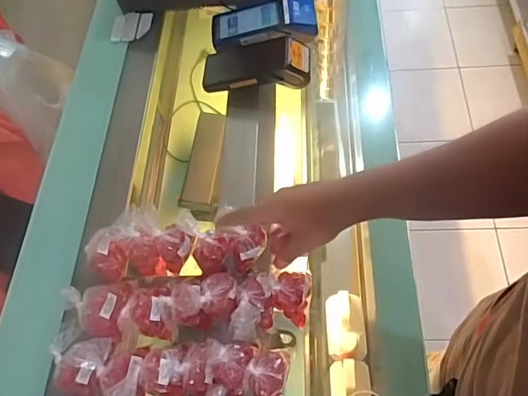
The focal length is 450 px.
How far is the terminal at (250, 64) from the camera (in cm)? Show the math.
Edge pixels: (204, 66), (310, 61)
Real size ≈ 18.8 cm
Apparent size = √((310 − 204)² + (66 − 61)²) = 106 px
Depth = focal length × real size ÷ apparent size = 450 × 18.8 ÷ 106 = 79.8 cm
